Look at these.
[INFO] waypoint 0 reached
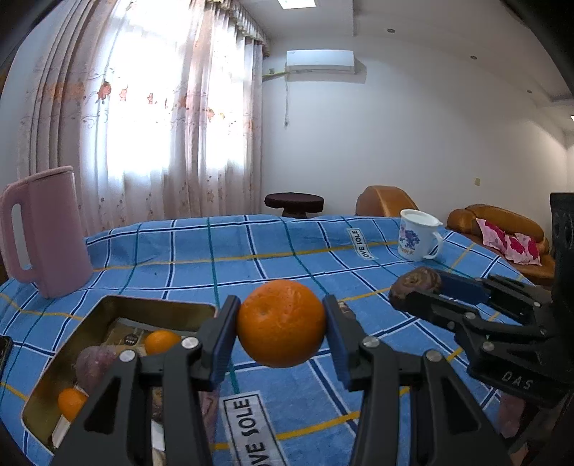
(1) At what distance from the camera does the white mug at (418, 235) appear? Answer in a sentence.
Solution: That's 0.402 metres.
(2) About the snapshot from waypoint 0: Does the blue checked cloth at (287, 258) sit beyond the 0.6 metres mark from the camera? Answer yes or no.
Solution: no
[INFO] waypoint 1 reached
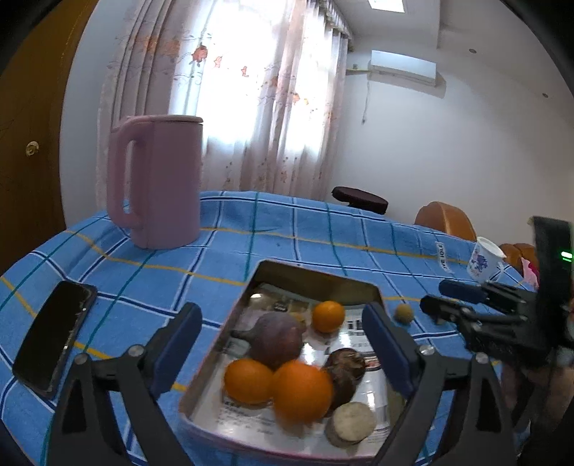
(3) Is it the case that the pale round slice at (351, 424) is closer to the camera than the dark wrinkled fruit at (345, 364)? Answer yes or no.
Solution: yes
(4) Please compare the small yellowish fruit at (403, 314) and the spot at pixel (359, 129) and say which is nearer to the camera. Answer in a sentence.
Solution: The small yellowish fruit at (403, 314) is nearer.
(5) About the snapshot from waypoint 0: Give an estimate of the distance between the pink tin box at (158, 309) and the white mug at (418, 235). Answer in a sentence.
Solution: They're about 0.479 metres apart.
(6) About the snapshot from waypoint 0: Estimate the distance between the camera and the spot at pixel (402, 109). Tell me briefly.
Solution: Around 1.916 metres.
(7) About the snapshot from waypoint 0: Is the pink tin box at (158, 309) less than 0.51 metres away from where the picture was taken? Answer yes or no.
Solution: yes
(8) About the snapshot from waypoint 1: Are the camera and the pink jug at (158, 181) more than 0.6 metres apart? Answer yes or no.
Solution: no
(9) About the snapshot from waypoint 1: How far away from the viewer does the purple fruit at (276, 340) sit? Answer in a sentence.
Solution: The camera is 0.157 metres from the purple fruit at (276, 340).
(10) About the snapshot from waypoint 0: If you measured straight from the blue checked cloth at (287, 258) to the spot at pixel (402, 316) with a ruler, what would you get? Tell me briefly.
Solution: roughly 0.232 metres
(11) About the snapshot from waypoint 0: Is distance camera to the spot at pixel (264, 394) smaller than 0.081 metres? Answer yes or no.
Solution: no
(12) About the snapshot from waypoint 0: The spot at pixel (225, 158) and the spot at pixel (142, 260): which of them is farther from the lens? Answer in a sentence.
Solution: The spot at pixel (225, 158) is more distant.
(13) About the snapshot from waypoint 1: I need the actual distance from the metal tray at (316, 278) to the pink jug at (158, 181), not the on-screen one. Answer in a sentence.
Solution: They're about 0.262 metres apart.
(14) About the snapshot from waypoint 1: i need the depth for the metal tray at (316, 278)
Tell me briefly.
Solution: Depth: 0.255 metres.
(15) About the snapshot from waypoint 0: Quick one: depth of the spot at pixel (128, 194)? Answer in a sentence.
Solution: That's 0.978 metres.
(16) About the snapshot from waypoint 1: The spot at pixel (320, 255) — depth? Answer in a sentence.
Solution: It's 0.389 metres away.
